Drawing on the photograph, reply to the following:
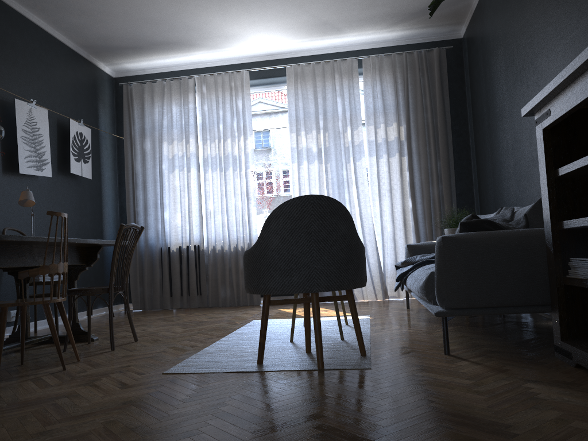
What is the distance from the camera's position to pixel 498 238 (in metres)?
2.46

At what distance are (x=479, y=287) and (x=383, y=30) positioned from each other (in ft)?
13.4

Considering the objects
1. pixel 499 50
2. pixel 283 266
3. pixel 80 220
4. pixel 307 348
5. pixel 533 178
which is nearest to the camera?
pixel 283 266

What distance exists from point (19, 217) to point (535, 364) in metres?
4.27

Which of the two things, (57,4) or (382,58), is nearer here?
(57,4)

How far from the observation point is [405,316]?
4133 millimetres

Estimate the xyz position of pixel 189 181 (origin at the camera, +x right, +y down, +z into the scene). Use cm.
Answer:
(-125, -57, 607)

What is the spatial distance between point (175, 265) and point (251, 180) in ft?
4.47

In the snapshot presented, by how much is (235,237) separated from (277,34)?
2331 mm

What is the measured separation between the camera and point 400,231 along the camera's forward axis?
570 centimetres

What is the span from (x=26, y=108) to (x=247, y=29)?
7.74 ft

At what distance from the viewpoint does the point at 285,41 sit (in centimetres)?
583

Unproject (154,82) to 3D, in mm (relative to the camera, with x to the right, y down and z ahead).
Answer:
(-1712, -1791, 6261)

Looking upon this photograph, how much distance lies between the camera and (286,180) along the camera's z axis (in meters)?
6.32

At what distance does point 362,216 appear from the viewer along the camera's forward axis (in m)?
5.70

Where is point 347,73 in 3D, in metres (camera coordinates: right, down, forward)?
(0.62, -1.79, 5.89)

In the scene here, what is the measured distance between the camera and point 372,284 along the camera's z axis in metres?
5.65

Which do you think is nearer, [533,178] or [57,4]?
[533,178]

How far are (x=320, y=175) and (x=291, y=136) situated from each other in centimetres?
58

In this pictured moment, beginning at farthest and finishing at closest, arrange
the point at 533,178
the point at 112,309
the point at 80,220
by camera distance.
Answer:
the point at 80,220 → the point at 533,178 → the point at 112,309

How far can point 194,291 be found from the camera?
5997mm

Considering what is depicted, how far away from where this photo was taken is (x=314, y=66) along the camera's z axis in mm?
5904

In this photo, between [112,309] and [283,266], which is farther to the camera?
[112,309]
